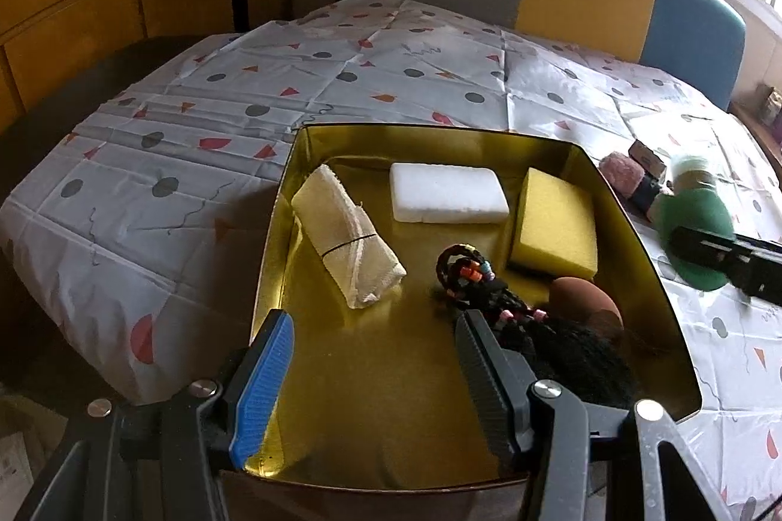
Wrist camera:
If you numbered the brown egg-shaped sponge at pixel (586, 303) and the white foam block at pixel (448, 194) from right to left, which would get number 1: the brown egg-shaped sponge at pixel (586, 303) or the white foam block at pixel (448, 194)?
the brown egg-shaped sponge
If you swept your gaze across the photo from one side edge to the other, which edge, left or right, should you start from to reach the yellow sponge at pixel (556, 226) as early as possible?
right
